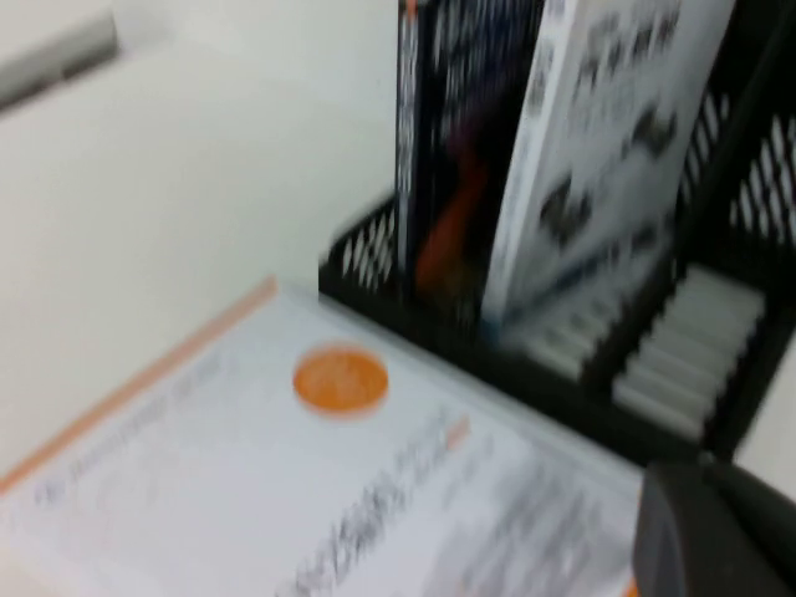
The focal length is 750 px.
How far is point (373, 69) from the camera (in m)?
0.69
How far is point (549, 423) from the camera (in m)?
0.40
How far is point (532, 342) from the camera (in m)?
0.51
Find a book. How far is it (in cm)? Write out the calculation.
Location: (294, 454)
Edge pixels: (54, 439), (585, 439)
Size in pixels = 585 - 54 = 531 px
Actual size ≈ 26.2 cm
Distance = focal length * actual size / size in pixels = 750 * 26.2 / 531 = 37.0 cm
